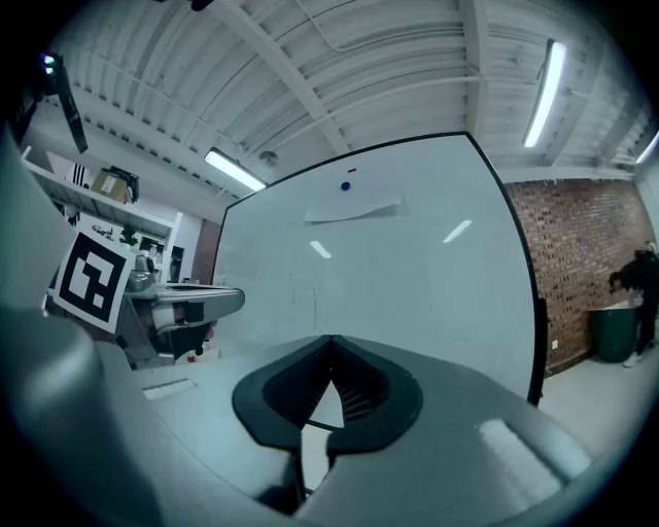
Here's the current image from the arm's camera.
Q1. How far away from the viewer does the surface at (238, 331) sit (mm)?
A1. 513 mm

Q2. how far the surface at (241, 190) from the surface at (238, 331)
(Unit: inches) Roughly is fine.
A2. 96 in

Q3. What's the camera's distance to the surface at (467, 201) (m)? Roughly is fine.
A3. 0.31 m

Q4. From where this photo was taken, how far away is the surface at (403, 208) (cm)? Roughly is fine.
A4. 38 cm

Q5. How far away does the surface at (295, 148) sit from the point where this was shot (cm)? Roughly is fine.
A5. 164 cm

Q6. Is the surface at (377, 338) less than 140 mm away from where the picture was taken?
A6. No

